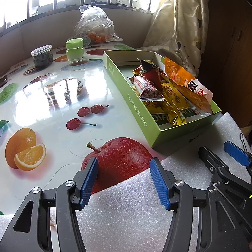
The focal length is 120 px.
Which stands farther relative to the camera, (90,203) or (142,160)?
(142,160)

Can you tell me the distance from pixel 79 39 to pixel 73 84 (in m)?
0.189

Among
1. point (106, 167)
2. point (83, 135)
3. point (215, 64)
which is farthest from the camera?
point (215, 64)

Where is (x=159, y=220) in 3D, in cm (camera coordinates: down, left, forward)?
(9.1, -3.3, 8.5)

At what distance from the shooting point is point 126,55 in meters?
0.271

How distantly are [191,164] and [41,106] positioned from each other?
0.244 m

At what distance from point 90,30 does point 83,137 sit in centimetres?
46.9

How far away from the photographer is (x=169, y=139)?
0.145 meters

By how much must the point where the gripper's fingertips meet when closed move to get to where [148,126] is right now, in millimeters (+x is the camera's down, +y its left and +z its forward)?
(-39, -29, 9)

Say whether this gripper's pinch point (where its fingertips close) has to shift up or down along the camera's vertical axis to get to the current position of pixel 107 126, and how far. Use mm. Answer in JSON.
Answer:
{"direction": "up", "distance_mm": 39}

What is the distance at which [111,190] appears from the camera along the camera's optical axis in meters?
0.102

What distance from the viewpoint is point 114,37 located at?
0.396m

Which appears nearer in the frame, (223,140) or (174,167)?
(174,167)

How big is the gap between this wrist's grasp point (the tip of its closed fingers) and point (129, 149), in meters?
0.017

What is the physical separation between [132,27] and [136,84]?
650 mm

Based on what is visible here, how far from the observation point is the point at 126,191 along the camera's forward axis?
10.3 cm

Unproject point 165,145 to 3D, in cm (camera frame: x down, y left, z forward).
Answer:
(2.4, -5.1, 14.8)

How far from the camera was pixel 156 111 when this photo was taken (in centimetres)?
16.4

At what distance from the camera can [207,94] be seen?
13.7 centimetres

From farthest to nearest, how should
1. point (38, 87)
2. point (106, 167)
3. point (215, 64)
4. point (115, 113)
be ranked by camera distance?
1. point (215, 64)
2. point (38, 87)
3. point (115, 113)
4. point (106, 167)

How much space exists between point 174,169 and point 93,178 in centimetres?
8.9

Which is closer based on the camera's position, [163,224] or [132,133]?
[163,224]

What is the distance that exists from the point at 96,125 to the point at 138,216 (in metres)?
0.120

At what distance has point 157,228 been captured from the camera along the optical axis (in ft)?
0.262

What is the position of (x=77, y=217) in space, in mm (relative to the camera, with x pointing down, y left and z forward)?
(85, 45, 80)

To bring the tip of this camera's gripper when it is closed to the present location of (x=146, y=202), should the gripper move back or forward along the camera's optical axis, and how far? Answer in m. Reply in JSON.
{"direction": "back", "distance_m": 0.032}

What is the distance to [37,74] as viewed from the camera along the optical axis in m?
0.237
